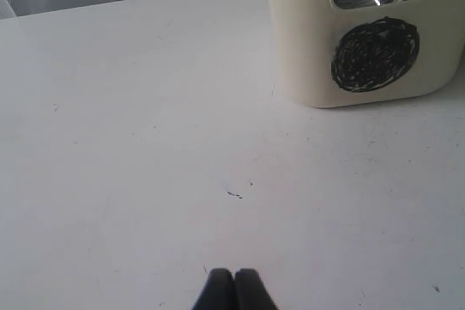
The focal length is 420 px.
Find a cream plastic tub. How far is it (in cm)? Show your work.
Location: (395, 51)
Edges: (278, 53), (461, 53)
Size in the image = 461 - 278 = 183 px
Physical size: about 14.5 cm
Distance = focal length * physical size / size in the image = 420 * 14.5 / 183 = 33.3 cm
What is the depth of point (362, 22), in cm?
30.9
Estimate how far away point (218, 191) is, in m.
0.33
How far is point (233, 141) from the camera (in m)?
0.37
